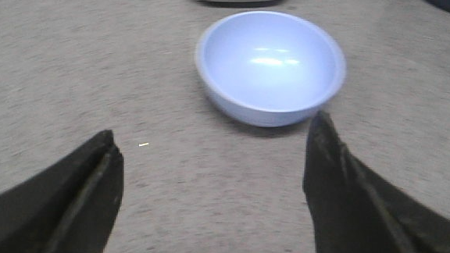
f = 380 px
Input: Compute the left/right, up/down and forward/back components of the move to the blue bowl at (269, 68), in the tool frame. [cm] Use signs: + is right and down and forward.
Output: [5.4, 6.2, 28.4]
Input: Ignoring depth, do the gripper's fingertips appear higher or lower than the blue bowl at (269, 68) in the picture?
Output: Lower.
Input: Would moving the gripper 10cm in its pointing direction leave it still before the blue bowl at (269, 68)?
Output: Yes.
